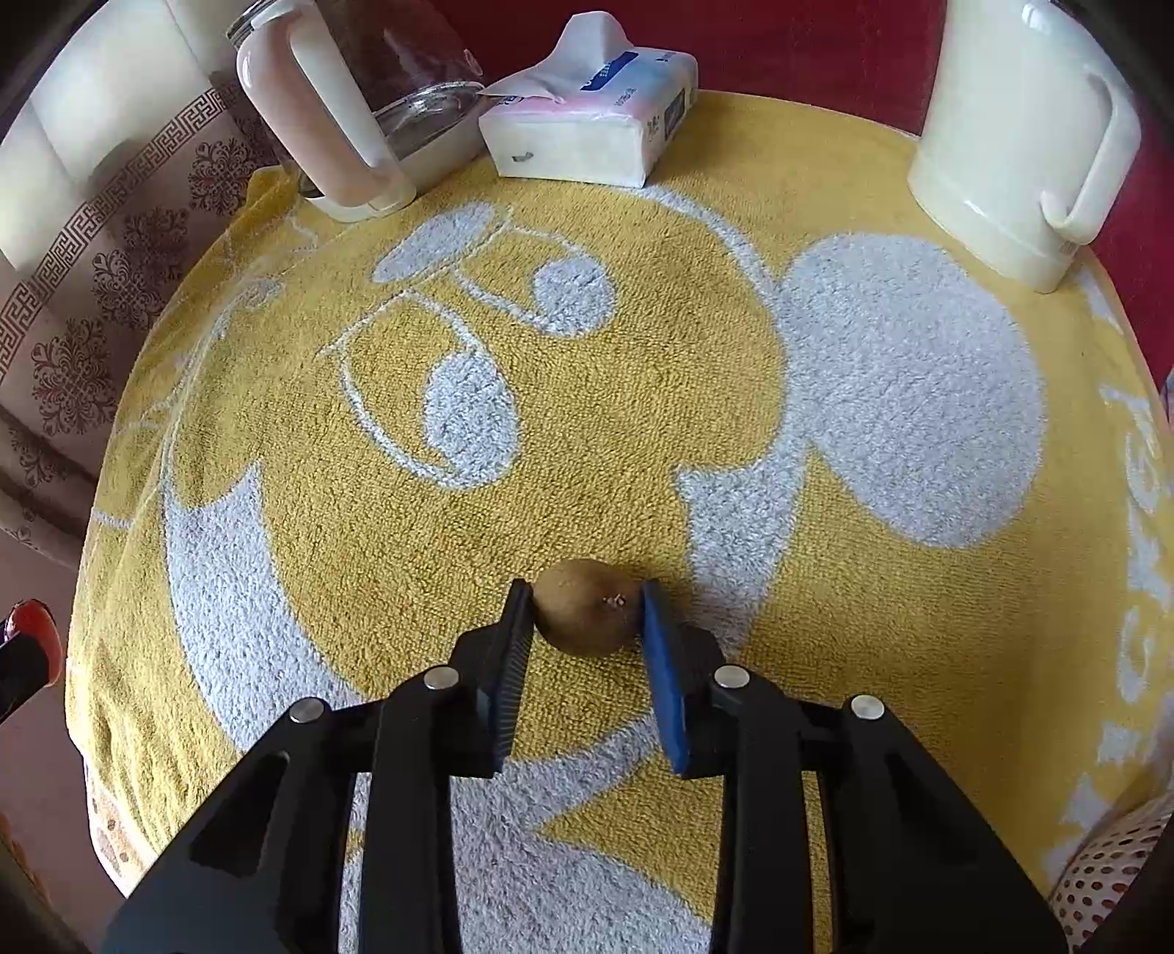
1. I need the width of the kiwi. (in centimetres)
About 3cm.
